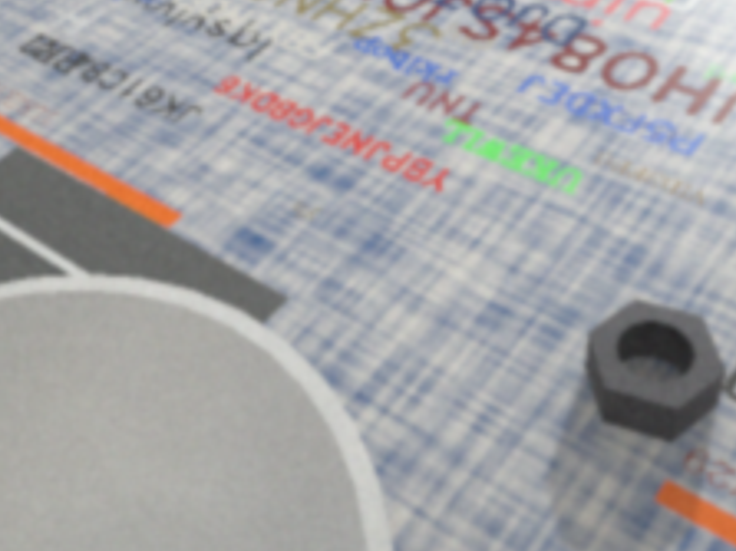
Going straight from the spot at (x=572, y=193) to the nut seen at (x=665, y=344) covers 43 mm.
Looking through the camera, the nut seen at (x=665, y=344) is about 175 mm away.
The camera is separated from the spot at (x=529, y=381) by 179 mm.
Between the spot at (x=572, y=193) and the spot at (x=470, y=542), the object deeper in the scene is the spot at (x=572, y=193).
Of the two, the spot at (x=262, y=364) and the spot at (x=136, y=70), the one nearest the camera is the spot at (x=262, y=364).
